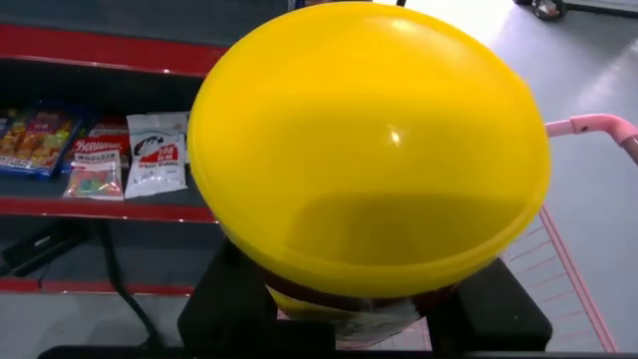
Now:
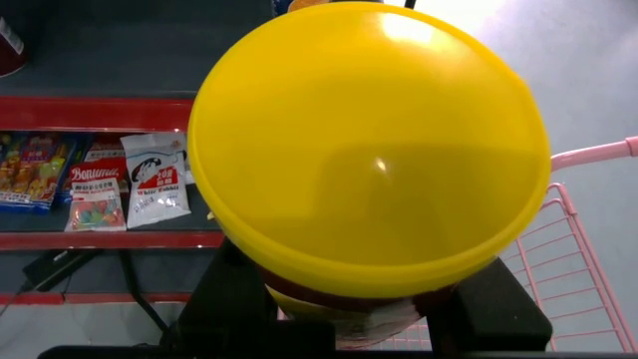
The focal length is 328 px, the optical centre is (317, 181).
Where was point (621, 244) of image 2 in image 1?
[585, 262]
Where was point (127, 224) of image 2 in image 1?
[124, 195]
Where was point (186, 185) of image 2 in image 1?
[185, 165]
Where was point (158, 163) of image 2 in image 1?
[160, 140]
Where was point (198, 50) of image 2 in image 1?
[222, 14]
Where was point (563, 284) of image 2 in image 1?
[535, 297]
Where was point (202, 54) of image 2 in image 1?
[225, 17]
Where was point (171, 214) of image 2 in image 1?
[169, 188]
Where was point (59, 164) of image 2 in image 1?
[63, 136]
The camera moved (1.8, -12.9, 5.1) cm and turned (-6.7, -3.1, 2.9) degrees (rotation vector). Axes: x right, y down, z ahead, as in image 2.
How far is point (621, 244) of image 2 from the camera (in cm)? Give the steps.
In image 1: (585, 262)
Lens distortion: small
With the camera's turn undone = (585, 262) rotated by (6.7, 3.1, -2.9) degrees = (613, 211)
Shift in y = 211 - 244 = -33 px
Pixels from centre = 211 - 181 = 30 px
Depth = (focal length * move down - pixels from centre * move ahead) / shift = (328 * (-12.9) - 30 * 5.1) / (-33) = (-4231.2 - 153) / (-33) = -4384.2 / (-33) = 132.9 cm
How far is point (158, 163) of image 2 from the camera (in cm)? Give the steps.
In image 1: (160, 140)
Lens distortion: small
With the camera's turn undone = (160, 140) rotated by (6.7, 3.1, -2.9) degrees = (176, 109)
Shift in y = 109 - 163 = -54 px
Pixels from centre = 109 - 181 = -72 px
Depth = (focal length * move down - pixels from centre * move ahead) / shift = (328 * (-12.9) - (-72) * 5.1) / (-54) = (-4231.2 - (-367.2)) / (-54) = -3864 / (-54) = 71.6 cm
